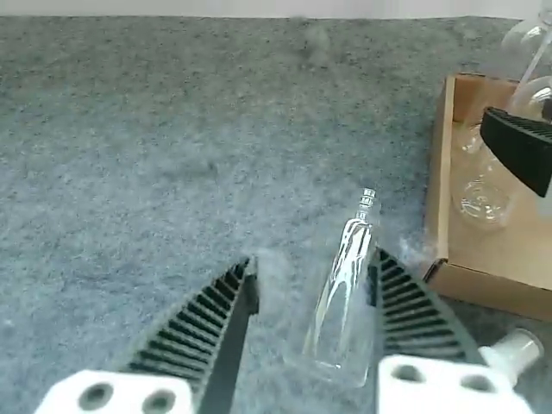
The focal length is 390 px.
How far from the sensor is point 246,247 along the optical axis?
253 mm

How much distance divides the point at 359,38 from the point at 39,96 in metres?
0.29

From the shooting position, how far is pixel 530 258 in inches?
9.40

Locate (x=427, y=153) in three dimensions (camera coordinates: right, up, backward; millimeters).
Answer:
(112, 38, -288)

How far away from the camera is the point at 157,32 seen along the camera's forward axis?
38.6cm

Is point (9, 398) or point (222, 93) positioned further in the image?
point (222, 93)

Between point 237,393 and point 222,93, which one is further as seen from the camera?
point 222,93

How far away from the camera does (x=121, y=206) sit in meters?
0.28

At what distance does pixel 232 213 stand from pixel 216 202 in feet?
0.05

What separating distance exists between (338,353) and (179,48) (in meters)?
0.30

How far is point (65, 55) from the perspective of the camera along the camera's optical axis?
37.3 centimetres

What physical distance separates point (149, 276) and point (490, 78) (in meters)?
0.25

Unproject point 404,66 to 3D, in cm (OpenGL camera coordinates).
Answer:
(11.3, 12.2, -34.3)

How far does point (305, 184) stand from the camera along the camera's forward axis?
279 mm

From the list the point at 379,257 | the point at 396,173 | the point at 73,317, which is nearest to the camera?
the point at 379,257

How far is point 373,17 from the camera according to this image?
384mm

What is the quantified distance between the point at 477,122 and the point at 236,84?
0.19 meters

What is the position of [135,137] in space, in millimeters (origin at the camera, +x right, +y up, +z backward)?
(-111, 54, -311)

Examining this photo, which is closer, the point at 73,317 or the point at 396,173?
the point at 73,317

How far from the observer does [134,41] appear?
1.244 ft

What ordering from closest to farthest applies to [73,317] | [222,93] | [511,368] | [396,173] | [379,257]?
1. [379,257]
2. [511,368]
3. [73,317]
4. [396,173]
5. [222,93]

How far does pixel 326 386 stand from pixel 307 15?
1.105ft

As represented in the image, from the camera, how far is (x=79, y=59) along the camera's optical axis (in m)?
0.37
